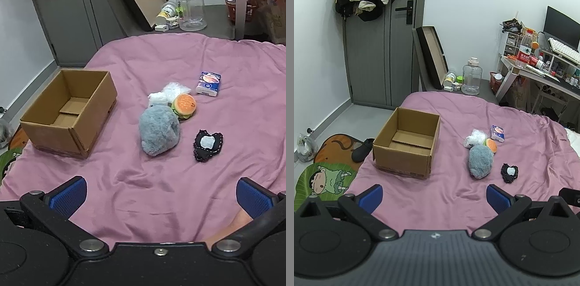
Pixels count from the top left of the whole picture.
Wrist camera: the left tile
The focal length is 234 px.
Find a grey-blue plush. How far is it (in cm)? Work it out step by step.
Position in the image: (159, 131)
Edge pixels: (155, 105), (163, 153)
Span in pixels = √((163 − 155)² + (153 − 105)²) = 49 px
Physical span ≈ 9.0 cm
Depth = focal length × physical span / span in pixels = 234 × 9.0 / 49 = 43.0 cm
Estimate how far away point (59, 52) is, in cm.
165.1
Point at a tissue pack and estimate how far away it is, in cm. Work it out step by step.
Position in the image: (209, 84)
Edge pixels: (198, 82), (219, 86)
Span in pixels = √((219 − 198)² + (86 − 82)²) = 21 px
Physical span ≈ 5.2 cm
Depth = focal length × physical span / span in pixels = 234 × 5.2 / 21 = 57.9 cm
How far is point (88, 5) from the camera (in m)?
1.290
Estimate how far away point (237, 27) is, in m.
0.863
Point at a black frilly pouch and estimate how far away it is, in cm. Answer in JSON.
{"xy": [208, 145], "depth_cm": 42.1}
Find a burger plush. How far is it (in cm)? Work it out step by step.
Position in the image: (184, 106)
Edge pixels: (177, 95), (191, 116)
Span in pixels = √((191 − 177)² + (116 − 95)²) = 25 px
Physical span ≈ 5.4 cm
Depth = focal length × physical span / span in pixels = 234 × 5.4 / 25 = 50.5 cm
